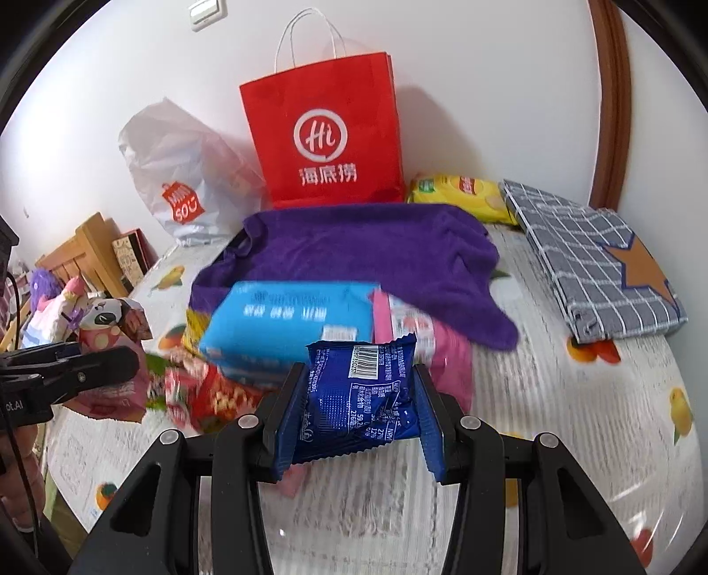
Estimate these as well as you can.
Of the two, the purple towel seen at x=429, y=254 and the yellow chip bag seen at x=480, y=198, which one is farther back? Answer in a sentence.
Ranking the purple towel seen at x=429, y=254 and the yellow chip bag seen at x=480, y=198 by depth, the farther comes out as the yellow chip bag.
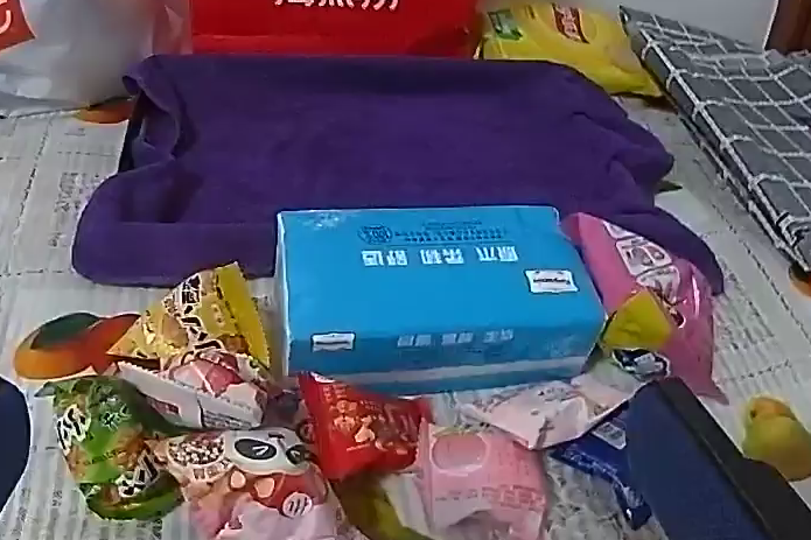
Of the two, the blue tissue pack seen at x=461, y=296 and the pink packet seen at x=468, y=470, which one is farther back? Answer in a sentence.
Ranking the blue tissue pack seen at x=461, y=296 and the pink packet seen at x=468, y=470 by depth, the farther comes out as the blue tissue pack.
